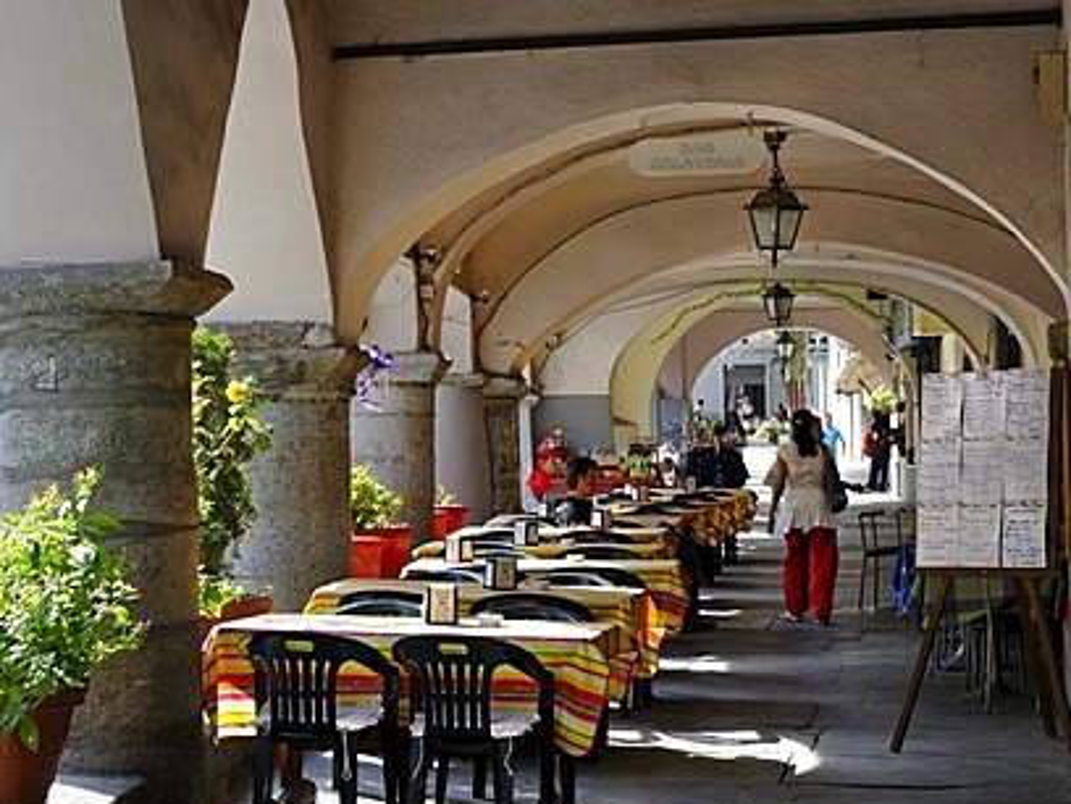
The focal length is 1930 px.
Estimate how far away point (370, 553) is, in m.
9.570
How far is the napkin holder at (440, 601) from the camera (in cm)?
613.7
